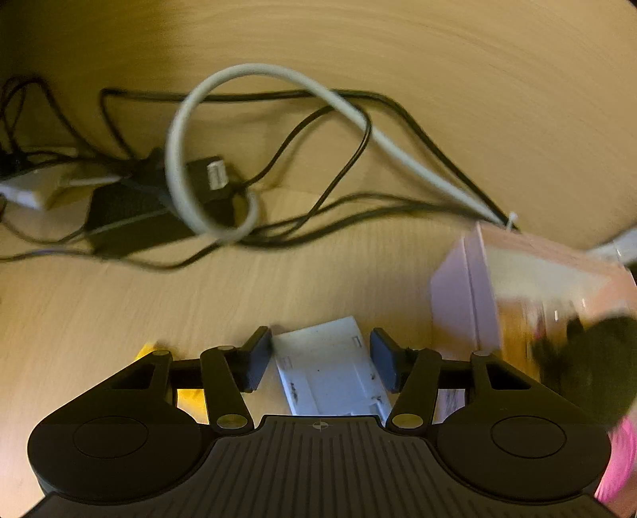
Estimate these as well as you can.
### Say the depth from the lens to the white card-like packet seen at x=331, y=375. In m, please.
~0.152 m

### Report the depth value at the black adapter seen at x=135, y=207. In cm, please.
~17.6 cm

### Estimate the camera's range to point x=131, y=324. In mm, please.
~162 mm

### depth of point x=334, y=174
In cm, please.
~22.5 cm

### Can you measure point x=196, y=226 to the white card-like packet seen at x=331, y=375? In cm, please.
~10.6 cm

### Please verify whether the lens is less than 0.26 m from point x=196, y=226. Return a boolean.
True

